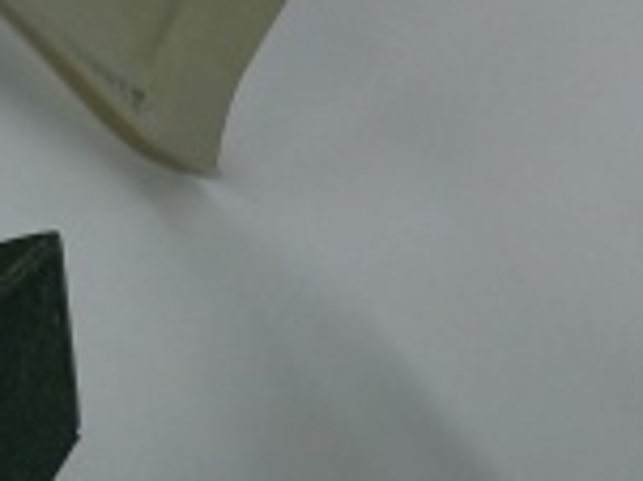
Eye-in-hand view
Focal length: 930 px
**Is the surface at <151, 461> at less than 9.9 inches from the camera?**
Yes.

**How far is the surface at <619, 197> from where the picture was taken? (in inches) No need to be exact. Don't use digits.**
Seven inches.

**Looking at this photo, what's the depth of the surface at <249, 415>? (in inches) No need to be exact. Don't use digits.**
Five inches.

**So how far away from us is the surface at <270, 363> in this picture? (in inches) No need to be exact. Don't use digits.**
Six inches.

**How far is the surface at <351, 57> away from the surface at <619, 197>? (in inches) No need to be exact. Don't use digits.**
Two inches.

